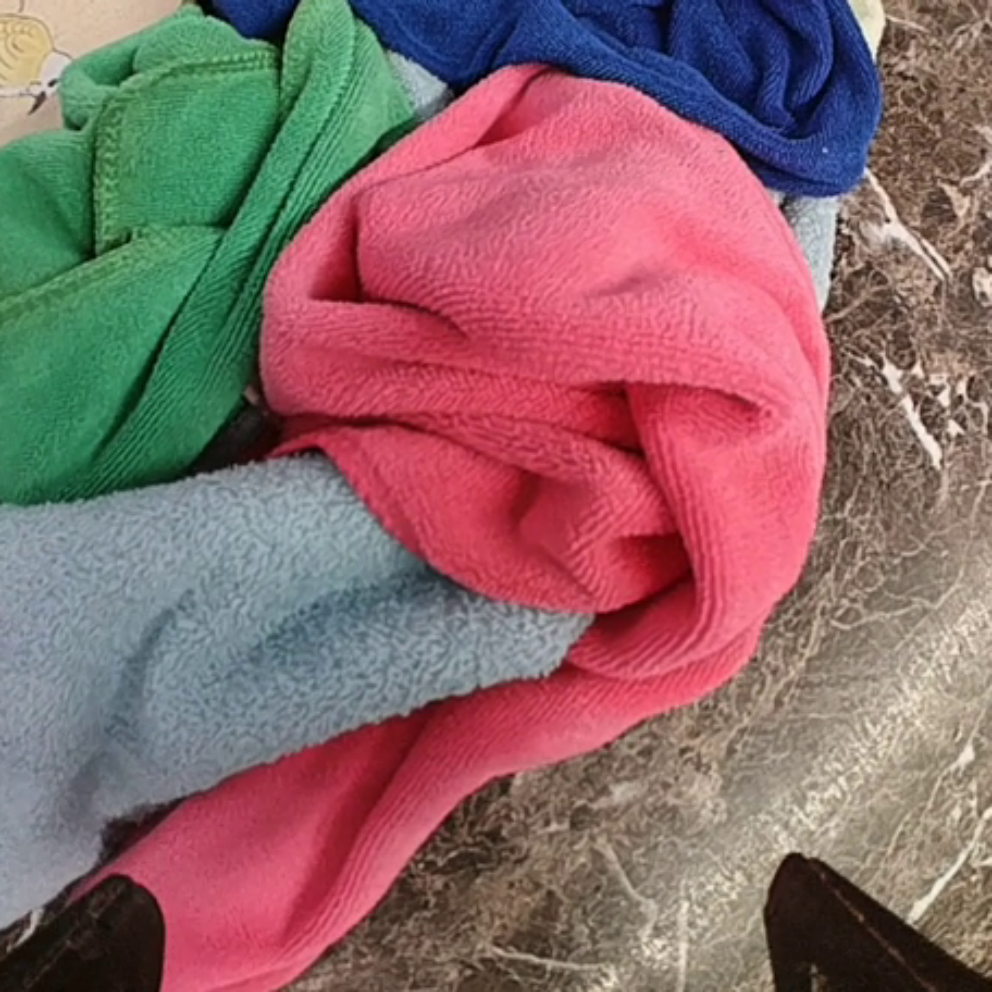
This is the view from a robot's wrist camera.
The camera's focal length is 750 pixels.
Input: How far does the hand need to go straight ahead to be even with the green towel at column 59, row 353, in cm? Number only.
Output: 9.1
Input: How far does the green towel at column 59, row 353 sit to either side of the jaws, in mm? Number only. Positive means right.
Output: -92
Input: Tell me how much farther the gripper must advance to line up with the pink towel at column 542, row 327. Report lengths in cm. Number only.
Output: 5.2
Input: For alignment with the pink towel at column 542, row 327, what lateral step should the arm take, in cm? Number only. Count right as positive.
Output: +1.2
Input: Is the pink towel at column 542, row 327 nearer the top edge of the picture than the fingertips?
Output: yes
